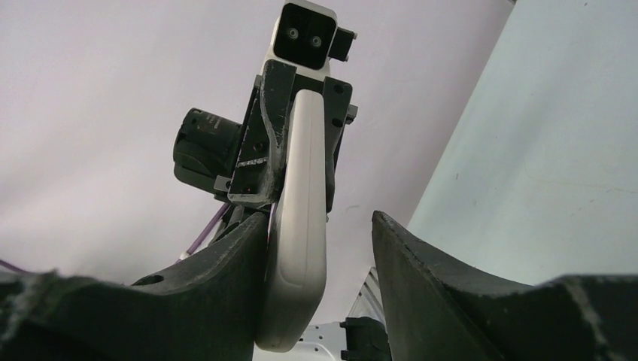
Which is nearer in depth, point [393, 164] or point [297, 255]?
=> Point [297, 255]
quick q: point [578, 16] farther from cam than point [335, 97]?
=> Yes
As seen in the photo, which lies farther from the camera: point [544, 204] or point [185, 266]?
=> Point [544, 204]
Tell me the distance from the viewpoint to point [116, 200]. I need it in inches.
=> About 26.7 inches
